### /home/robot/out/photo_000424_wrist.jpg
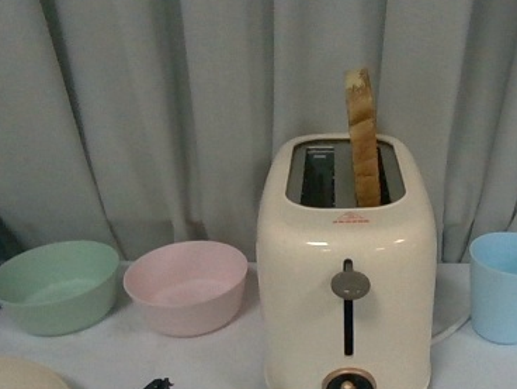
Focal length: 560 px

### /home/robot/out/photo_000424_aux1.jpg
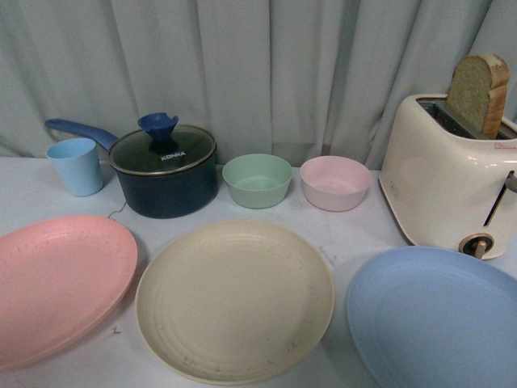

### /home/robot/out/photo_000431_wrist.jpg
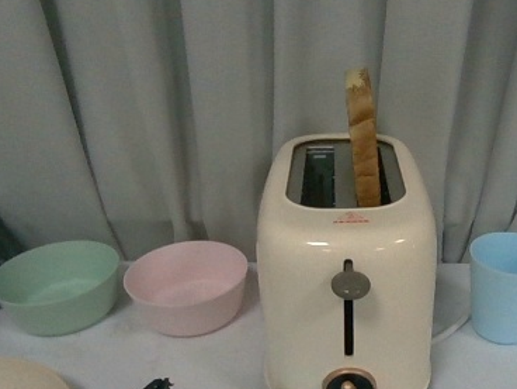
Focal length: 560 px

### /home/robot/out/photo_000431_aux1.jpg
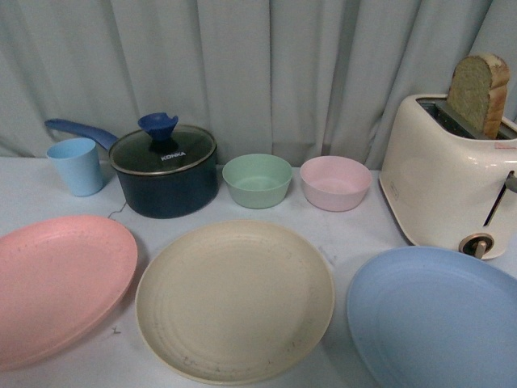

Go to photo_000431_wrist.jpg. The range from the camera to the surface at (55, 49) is 0.555 meters.
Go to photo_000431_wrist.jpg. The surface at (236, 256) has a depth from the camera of 0.584 meters.
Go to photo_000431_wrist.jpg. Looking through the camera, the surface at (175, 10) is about 0.514 meters away.
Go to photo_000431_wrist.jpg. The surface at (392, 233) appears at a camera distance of 0.357 meters.
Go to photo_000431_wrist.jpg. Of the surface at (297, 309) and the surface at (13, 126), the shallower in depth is the surface at (297, 309).
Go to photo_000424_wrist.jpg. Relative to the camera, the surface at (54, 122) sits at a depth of 0.571 meters.
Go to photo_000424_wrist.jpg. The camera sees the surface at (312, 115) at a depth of 0.530 meters.
